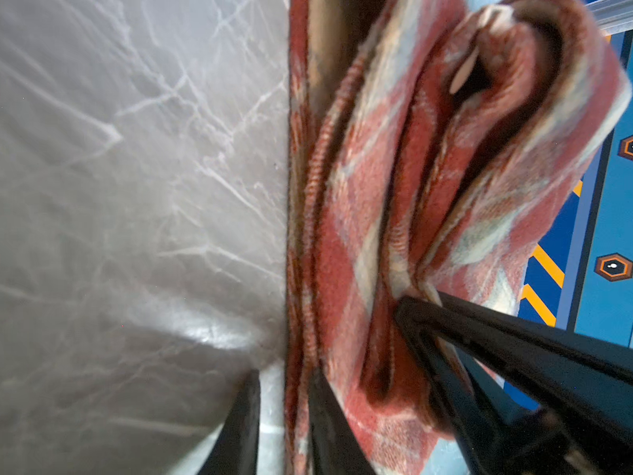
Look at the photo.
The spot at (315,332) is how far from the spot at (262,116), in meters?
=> I'd say 0.072 m.
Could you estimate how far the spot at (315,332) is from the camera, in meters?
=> Estimated at 0.098 m.
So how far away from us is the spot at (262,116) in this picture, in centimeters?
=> Around 8.2 cm.
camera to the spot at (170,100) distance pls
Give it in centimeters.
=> Somewhere near 6.2 cm.
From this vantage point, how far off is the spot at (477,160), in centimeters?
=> The depth is 11.4 cm.
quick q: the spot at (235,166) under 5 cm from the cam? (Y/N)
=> N
